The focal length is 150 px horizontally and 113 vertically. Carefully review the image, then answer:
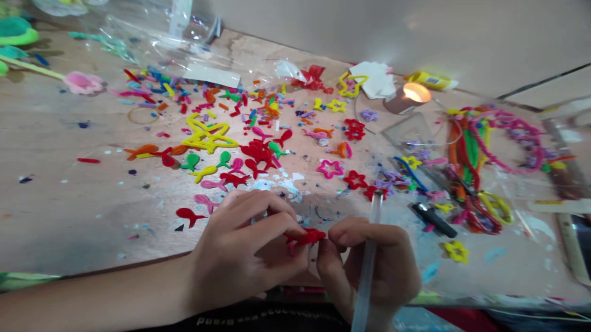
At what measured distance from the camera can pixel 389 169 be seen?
0.303 metres

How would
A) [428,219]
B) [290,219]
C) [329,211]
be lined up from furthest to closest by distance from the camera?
[428,219] → [329,211] → [290,219]

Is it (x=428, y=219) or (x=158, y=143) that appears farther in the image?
(x=428, y=219)

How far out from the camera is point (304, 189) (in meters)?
0.236

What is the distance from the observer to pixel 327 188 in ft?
0.818

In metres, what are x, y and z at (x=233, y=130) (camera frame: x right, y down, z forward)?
(-0.103, -0.077, 0.234)

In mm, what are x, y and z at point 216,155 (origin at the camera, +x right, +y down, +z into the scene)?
(-119, -21, 212)

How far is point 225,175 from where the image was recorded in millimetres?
190

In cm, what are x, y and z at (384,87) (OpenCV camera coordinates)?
(18.8, -22.6, 36.2)

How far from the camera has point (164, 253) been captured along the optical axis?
153 mm

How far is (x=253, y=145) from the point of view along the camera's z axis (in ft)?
0.711

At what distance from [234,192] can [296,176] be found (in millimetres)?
115

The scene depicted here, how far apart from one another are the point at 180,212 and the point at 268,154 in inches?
6.11

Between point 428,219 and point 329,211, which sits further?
point 428,219

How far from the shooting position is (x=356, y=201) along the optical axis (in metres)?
0.258

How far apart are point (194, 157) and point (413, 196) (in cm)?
36.9

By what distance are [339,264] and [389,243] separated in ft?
0.135

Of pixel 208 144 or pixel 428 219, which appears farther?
pixel 428 219

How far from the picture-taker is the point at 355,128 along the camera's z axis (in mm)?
303

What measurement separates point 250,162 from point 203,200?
0.308 ft

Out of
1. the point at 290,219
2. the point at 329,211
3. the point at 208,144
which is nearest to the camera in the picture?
the point at 290,219

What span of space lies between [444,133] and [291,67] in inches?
14.87

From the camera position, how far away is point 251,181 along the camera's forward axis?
214 millimetres
